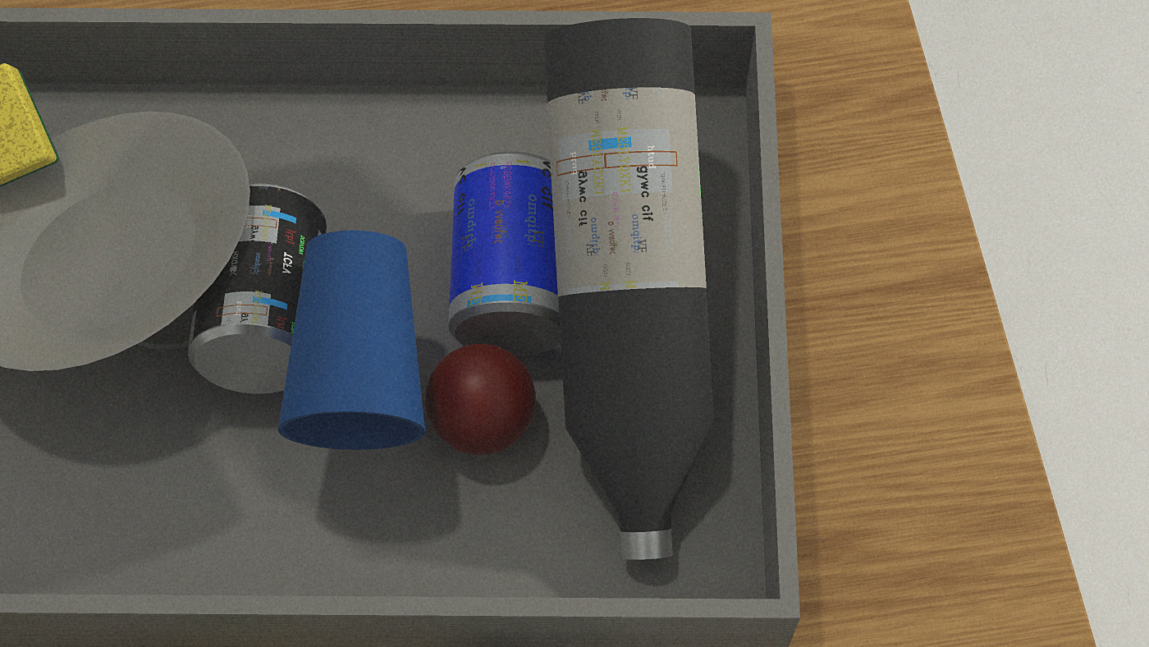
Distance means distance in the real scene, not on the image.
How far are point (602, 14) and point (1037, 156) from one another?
1006mm

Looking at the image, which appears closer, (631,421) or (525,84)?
(631,421)

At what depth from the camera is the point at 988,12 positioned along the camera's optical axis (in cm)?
211.0

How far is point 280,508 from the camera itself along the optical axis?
1088 mm

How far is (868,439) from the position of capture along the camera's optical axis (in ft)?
3.644

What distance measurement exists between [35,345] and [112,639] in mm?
178

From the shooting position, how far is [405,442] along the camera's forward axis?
104.4 cm

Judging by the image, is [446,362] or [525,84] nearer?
[446,362]

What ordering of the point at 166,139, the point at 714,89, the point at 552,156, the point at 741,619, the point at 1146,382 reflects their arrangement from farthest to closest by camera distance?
the point at 1146,382 > the point at 714,89 > the point at 166,139 > the point at 552,156 > the point at 741,619

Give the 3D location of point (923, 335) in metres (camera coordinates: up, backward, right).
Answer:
(-0.008, -1.141, 0.222)

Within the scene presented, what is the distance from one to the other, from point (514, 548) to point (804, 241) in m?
0.280

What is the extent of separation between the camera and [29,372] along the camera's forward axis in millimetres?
1127

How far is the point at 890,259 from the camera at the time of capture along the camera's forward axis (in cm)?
116.5

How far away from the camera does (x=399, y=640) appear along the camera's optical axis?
3.385 ft

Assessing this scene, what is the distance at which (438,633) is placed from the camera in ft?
3.342

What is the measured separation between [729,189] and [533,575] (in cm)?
29.2

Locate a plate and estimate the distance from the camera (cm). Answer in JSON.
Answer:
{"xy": [115, 236], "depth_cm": 110.8}

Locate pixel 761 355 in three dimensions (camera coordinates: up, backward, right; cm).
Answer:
(-2.0, -110.1, 11.4)
